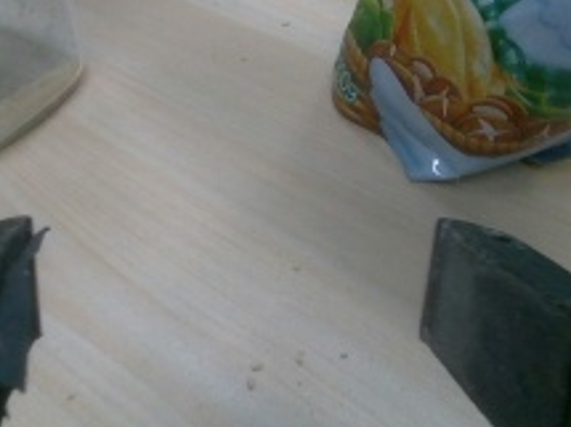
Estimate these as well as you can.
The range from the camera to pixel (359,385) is 14.5 centimeters.
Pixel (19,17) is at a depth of 16.2 centimeters.
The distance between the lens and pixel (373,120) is 19.5 centimeters.
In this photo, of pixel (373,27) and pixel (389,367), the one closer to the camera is pixel (389,367).
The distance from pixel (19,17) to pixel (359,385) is 14.1 centimeters.
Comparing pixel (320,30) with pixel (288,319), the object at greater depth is pixel (320,30).
